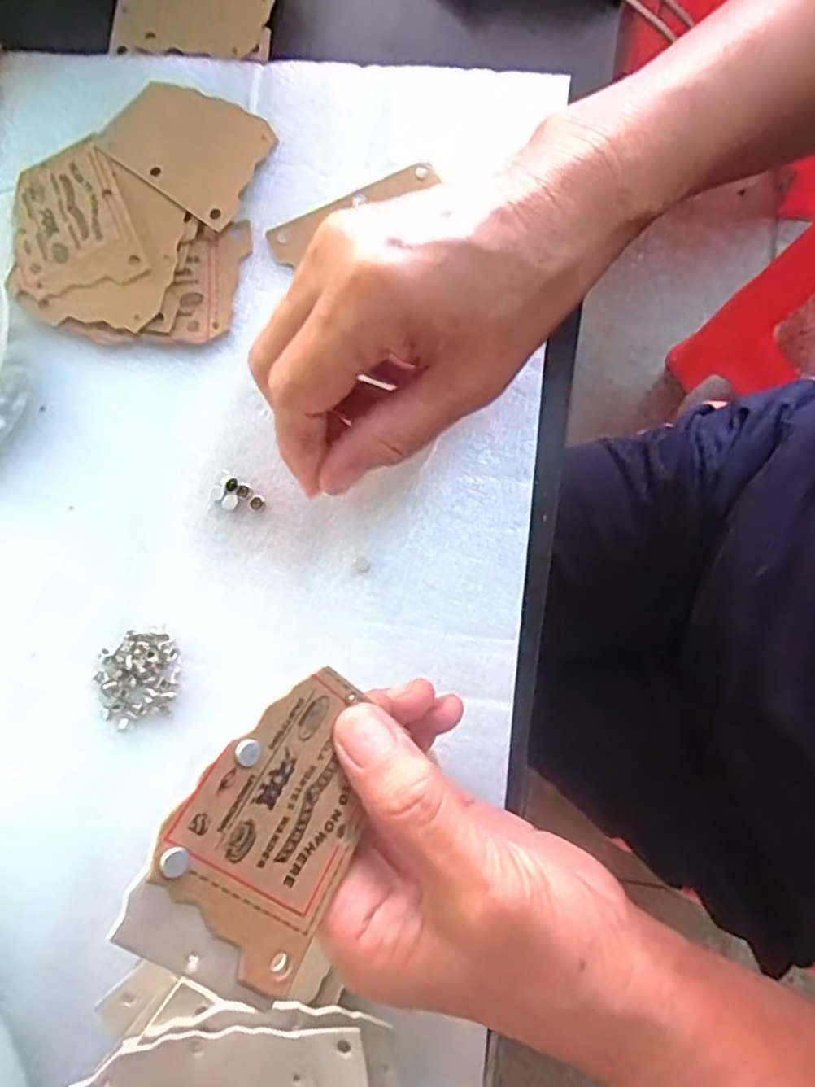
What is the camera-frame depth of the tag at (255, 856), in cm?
18.2
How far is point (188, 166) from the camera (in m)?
0.292
